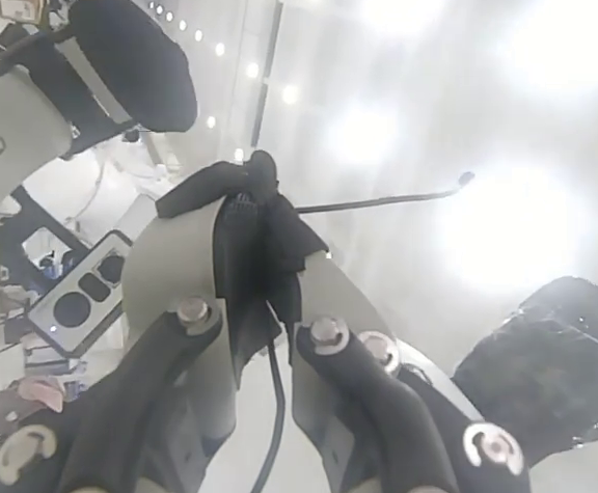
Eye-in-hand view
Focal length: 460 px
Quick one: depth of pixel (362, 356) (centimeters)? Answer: 8.8 centimeters
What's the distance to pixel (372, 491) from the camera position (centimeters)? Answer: 7.1 centimeters
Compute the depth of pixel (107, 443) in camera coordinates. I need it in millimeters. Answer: 70 millimeters
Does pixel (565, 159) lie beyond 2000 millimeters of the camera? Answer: Yes
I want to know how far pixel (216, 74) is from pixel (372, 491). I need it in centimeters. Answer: 714.6 centimeters
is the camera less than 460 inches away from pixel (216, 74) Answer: Yes
